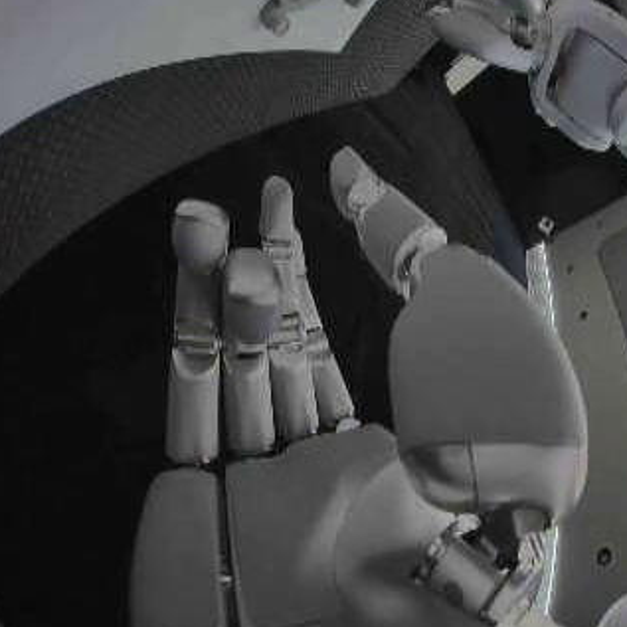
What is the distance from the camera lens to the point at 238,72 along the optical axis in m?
0.21

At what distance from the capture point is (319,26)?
0.701ft

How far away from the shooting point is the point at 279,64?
23.9 centimetres

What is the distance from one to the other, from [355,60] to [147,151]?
331 millimetres

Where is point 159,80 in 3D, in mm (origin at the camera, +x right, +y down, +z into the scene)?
(-120, -130, 149)

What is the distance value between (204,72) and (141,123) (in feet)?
0.20

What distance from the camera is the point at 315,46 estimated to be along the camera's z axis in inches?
9.67

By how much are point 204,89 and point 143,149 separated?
69mm

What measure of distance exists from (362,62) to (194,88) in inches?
12.68

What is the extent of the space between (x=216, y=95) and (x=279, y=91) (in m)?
0.11

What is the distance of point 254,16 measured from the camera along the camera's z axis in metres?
0.15

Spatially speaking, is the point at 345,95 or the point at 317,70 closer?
the point at 317,70

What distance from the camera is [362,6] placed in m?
0.22

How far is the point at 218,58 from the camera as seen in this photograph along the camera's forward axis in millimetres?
173

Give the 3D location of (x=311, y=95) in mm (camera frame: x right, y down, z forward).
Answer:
(-12, -270, 359)

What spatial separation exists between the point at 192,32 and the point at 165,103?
57mm

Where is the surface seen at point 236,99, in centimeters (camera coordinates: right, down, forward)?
(-8.9, -17.8, 24.2)

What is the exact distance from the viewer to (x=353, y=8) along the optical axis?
0.702 ft

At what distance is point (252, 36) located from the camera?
17.4 centimetres
